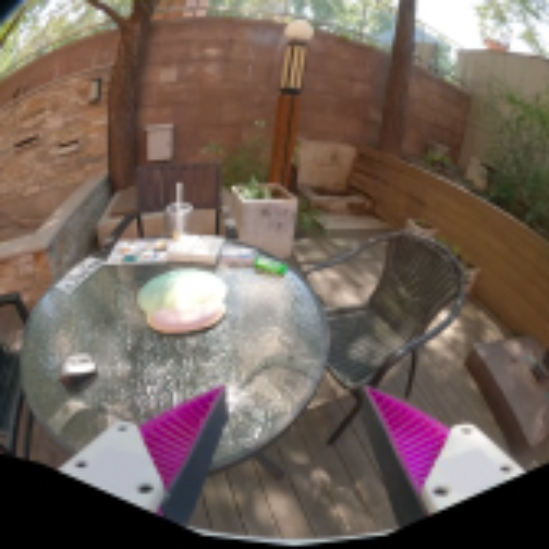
the brick wall at x=207, y=93 observed depth (m) ... 2.942
the point at x=253, y=338 → the brick wall at x=207, y=93 length (m) ... 3.440
shallower of the point at x=370, y=468 and the point at x=145, y=295 ... point at x=145, y=295
the point at x=253, y=338 depth from viewpoint (m) ... 0.594
the point at x=321, y=364 range from camera (m) ... 0.552
the point at x=99, y=452 distance from lens (m) ... 0.069
depth of the point at x=282, y=119 (m) ... 2.248
spatial distance the point at x=370, y=468 to the point at x=99, y=452 (m) ... 1.257
